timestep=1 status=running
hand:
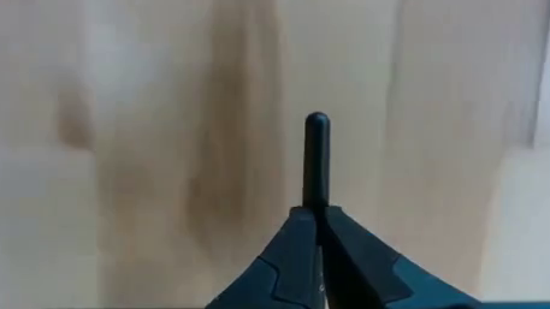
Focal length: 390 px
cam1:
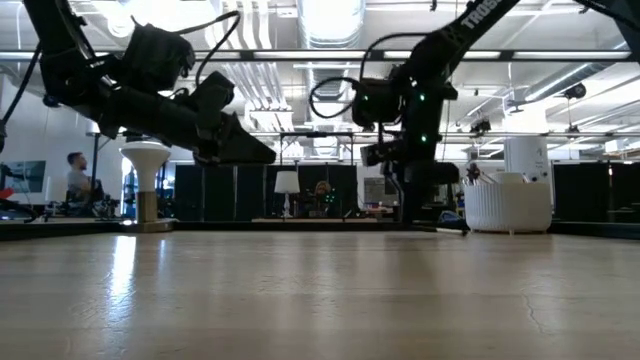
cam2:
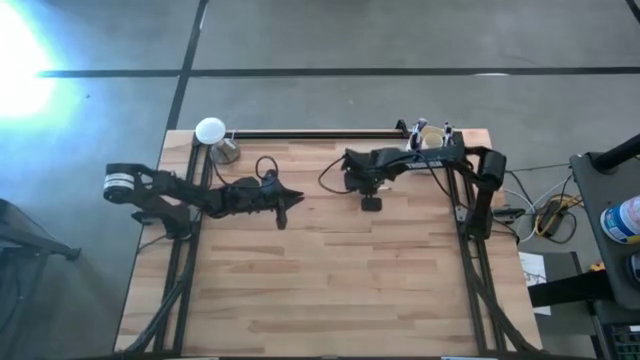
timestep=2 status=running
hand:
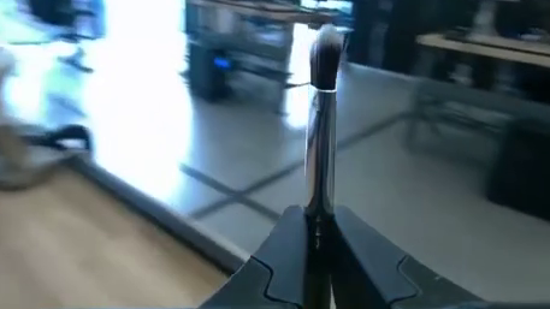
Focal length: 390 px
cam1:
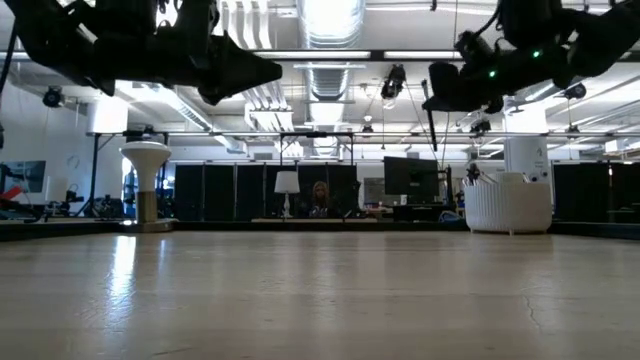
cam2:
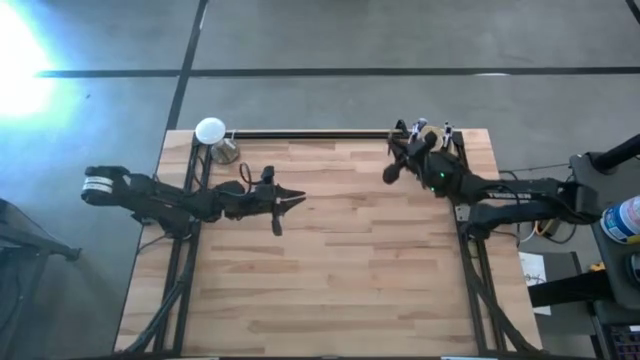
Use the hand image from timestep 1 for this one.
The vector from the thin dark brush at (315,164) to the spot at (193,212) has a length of 3.9 cm.
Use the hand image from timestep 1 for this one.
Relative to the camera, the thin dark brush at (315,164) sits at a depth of 10.7 cm.
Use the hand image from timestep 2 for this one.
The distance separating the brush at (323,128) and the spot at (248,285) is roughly 4.5 cm.
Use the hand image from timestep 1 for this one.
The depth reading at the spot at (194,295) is 12.0 cm.
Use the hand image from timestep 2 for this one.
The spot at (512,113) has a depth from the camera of 226.0 cm.
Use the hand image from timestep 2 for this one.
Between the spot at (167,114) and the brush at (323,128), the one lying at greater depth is the spot at (167,114).
